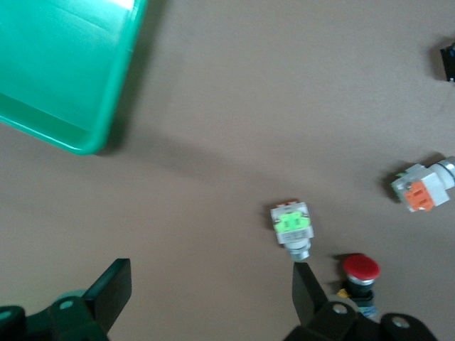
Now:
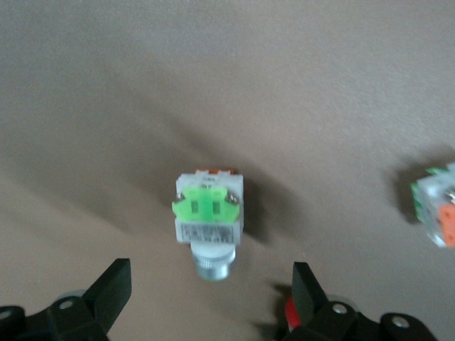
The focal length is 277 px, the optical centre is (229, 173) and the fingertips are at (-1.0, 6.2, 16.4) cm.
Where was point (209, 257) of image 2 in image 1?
[296, 248]
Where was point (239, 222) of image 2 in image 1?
[310, 226]
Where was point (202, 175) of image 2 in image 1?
[283, 207]
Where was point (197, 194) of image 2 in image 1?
[286, 217]
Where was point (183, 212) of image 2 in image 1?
[280, 228]
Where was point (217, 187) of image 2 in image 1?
[295, 211]
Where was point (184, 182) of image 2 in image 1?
[275, 213]
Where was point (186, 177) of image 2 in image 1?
[275, 210]
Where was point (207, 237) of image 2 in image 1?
[295, 237]
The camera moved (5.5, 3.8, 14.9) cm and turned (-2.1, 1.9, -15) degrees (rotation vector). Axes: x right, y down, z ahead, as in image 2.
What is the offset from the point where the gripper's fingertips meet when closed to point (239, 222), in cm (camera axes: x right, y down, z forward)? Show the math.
Same point in image 1: (310, 226)
Lens distortion: small
With the camera's turn undone = (310, 226) rotated by (2.1, -1.9, 15) degrees = (285, 233)
Shift in x = 285 - 239 = 46 px
Pixels from centre = 285 - 229 = 56 px
Depth = (focal length × move right - pixels from centre × move ahead) / shift = (277 × 5.5 - 56 × 14.9) / 46 = (1523.5 - 834.4) / 46 = 689.1 / 46 = 15.0 cm
Right of the camera = (x - centre x) × depth / focal length = (239 - 229) × 15.0 / 277 = 0.5 cm
Down from the camera = (y - centre y) × depth / focal length = (222 - 173) × 15.0 / 277 = 2.7 cm
From the fingertips = (right, down, depth) - fingertips = (0.5, 2.7, 15.0) - (-1.0, 6.2, 16.4) = (1.5, -3.5, -1.4) cm
Would closing now pinch that exact spot? no
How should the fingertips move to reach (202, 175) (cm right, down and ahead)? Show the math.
Same point in image 1: (283, 207)
Lens distortion: small
With the camera's turn undone = (283, 207) rotated by (2.1, -1.9, 15) degrees = (264, 208)
Shift in x = 264 - 202 = 62 px
Pixels from centre = 264 - 229 = 35 px
Depth = (focal length × move right - pixels from centre × move ahead) / shift = (277 × 5.5 - 35 × 14.9) / 62 = (1523.5 - 521.5) / 62 = 1002 / 62 = 16.2 cm
Right of the camera = (x - centre x) × depth / focal length = (202 - 229) × 16.2 / 277 = -1.6 cm
Down from the camera = (y - centre y) × depth / focal length = (175 - 173) × 16.2 / 277 = 0.1 cm
From the fingertips = (right, down, depth) - fingertips = (-1.6, 0.1, 16.2) - (-1.0, 6.2, 16.4) = (-0.6, -6.1, -0.2) cm
Would closing now pinch that exact spot? no
